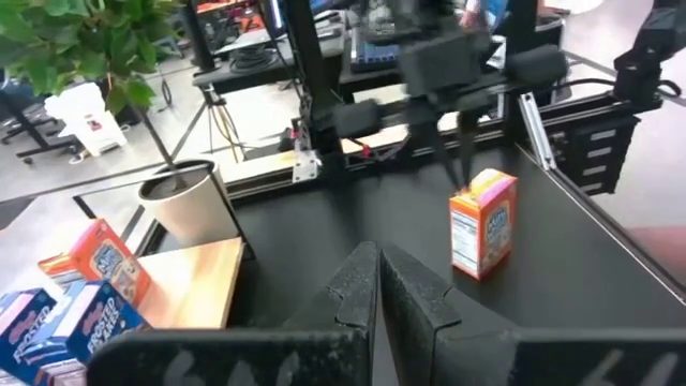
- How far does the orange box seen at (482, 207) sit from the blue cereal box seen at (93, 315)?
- 39.9 cm
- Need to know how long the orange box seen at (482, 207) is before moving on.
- 13.6 cm
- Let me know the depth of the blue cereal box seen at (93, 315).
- 32.1 cm
